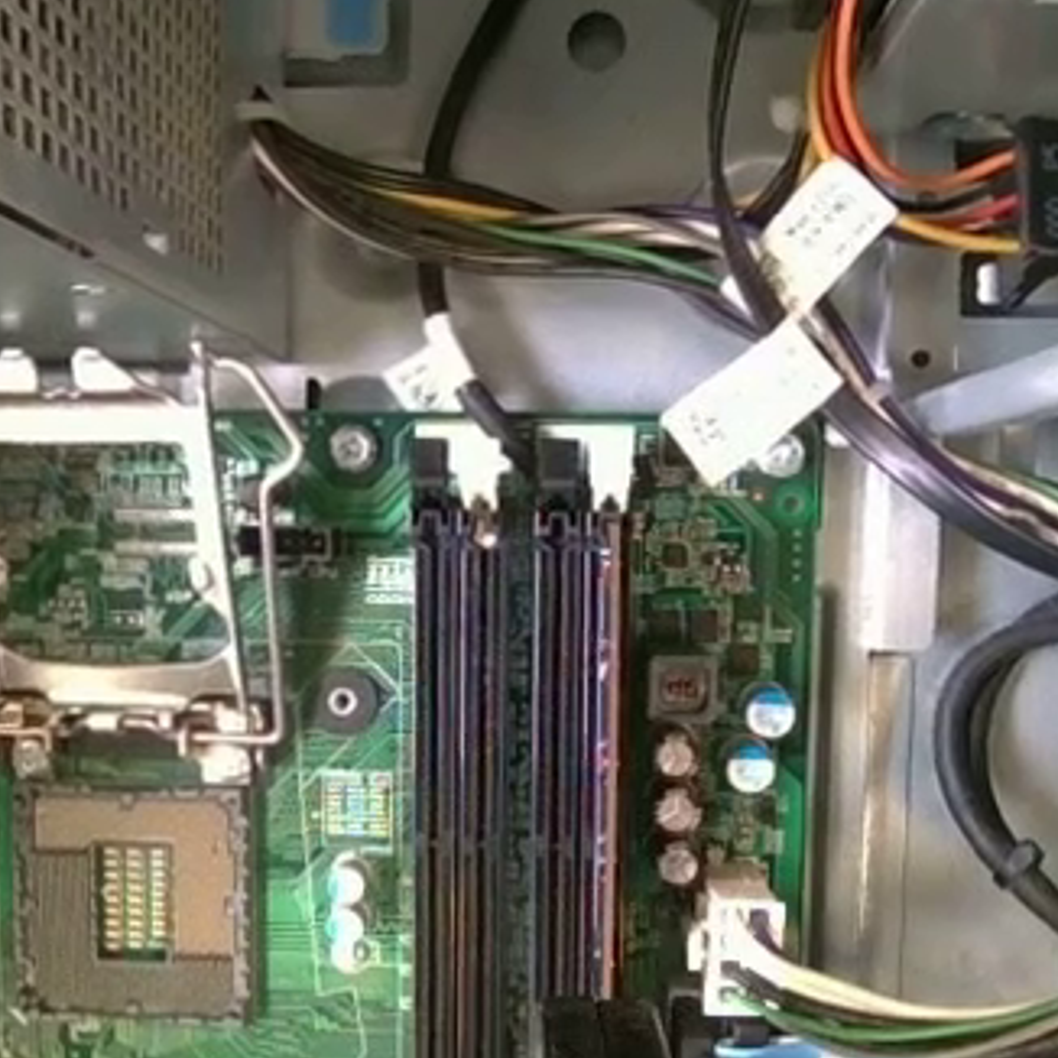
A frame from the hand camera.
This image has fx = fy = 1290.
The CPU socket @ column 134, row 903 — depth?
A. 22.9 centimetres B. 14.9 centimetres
A
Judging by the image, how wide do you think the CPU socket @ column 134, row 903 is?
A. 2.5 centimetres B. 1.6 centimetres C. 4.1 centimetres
C
